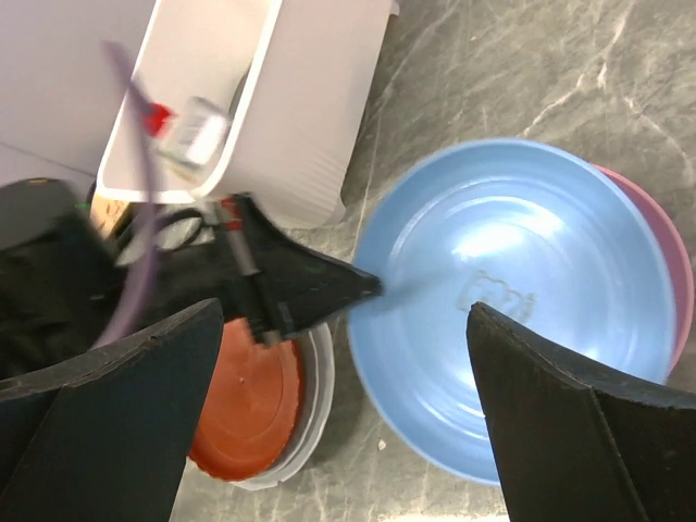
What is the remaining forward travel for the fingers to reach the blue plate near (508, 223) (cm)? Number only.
9.9
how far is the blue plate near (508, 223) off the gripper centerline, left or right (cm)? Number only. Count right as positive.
9.5
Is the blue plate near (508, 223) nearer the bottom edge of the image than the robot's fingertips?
no
